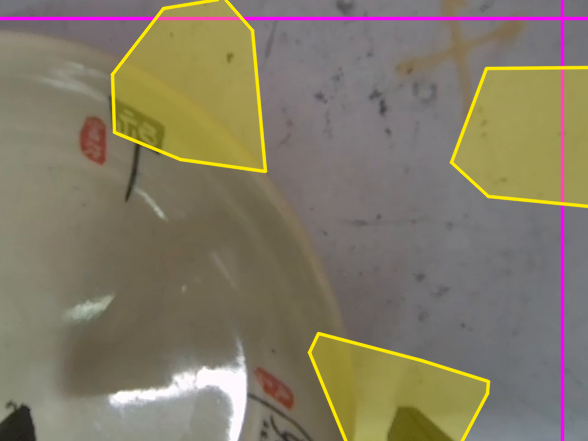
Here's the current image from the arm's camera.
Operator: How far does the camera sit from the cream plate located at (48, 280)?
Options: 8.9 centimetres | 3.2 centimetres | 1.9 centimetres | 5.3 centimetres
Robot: 8.9 centimetres
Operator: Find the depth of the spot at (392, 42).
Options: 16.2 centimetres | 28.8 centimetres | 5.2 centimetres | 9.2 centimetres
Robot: 9.2 centimetres
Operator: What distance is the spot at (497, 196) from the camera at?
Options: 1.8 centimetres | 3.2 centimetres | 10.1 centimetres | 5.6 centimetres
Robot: 10.1 centimetres
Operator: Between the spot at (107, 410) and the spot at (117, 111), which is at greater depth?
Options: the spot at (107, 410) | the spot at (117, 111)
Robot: the spot at (107, 410)
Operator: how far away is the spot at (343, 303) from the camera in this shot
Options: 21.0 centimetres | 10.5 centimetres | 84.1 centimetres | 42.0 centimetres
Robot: 10.5 centimetres
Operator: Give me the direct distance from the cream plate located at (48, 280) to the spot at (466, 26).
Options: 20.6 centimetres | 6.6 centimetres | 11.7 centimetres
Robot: 11.7 centimetres
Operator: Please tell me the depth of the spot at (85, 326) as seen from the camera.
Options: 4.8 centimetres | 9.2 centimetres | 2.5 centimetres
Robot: 9.2 centimetres
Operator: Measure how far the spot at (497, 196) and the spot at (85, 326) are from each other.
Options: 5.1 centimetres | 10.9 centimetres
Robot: 10.9 centimetres
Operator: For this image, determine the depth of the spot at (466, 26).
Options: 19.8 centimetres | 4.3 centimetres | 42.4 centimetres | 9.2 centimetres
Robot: 9.2 centimetres
